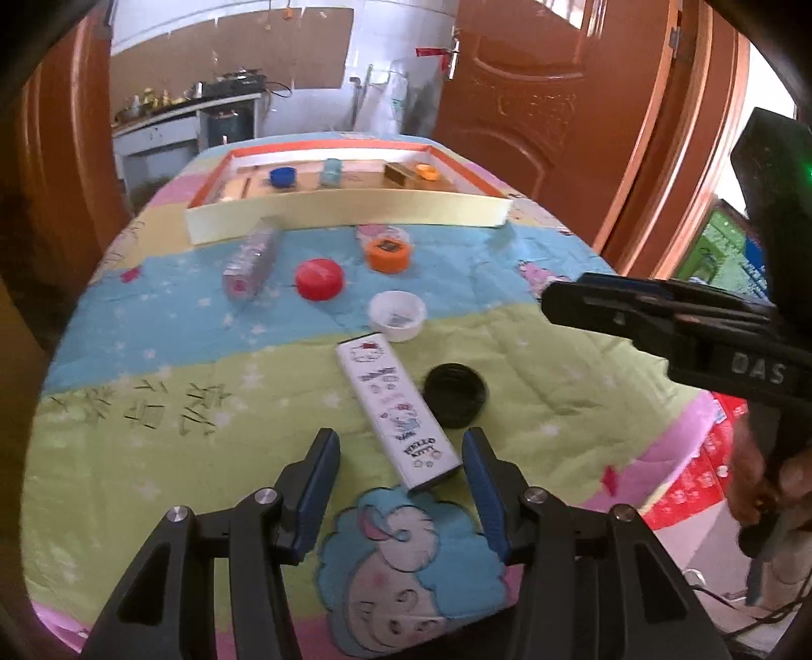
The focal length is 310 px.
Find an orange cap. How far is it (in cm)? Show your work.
Pixel: (387, 255)
Edge pixels: (364, 251), (410, 259)
Size in the image = sqrt((410 - 364)^2 + (259 - 251)^2) = 47 px
Physical size ≈ 3.2 cm
Depth = focal length * physical size / size in the image = 310 * 3.2 / 47 = 21.1 cm
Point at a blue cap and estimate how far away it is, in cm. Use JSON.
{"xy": [283, 177], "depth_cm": 27.5}
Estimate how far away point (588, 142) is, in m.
0.47
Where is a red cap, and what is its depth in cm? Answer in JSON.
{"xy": [319, 278], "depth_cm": 17.8}
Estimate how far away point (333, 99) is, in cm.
152.5
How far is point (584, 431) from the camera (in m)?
0.14
